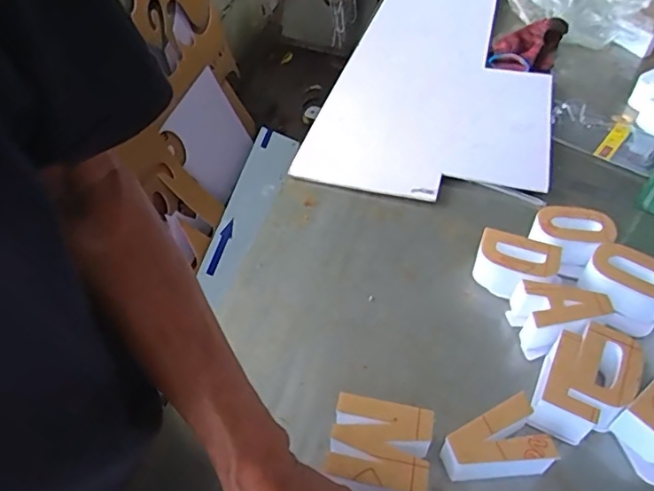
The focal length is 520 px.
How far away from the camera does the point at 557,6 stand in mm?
957

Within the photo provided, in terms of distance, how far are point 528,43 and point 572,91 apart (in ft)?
0.377

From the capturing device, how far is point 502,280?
561 millimetres

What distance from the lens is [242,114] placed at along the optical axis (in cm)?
191.4

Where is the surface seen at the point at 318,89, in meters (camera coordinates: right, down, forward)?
(-0.034, -0.635, 2.124)

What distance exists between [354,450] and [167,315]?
19.7 cm

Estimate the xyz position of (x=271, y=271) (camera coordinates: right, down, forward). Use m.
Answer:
(-0.064, 0.030, 0.601)

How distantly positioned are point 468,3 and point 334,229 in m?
0.626

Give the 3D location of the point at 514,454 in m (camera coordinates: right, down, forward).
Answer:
(0.152, 0.169, 0.424)

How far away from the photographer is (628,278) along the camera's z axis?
1.794ft

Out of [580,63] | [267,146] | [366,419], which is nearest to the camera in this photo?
[366,419]

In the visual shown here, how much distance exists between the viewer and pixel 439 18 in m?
1.025

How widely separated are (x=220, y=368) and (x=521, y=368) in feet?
1.075

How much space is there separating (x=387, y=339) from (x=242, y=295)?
0.549 feet

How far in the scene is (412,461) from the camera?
0.422 metres

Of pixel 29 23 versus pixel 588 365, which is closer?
pixel 29 23

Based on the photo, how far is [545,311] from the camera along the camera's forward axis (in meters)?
0.517

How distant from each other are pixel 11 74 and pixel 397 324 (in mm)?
434

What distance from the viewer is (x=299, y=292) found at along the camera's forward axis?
1.917 feet

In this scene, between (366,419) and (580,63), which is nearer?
(366,419)

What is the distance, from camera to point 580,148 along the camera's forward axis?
29.18 inches

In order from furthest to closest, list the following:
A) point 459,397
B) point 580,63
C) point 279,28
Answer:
point 279,28 > point 580,63 > point 459,397
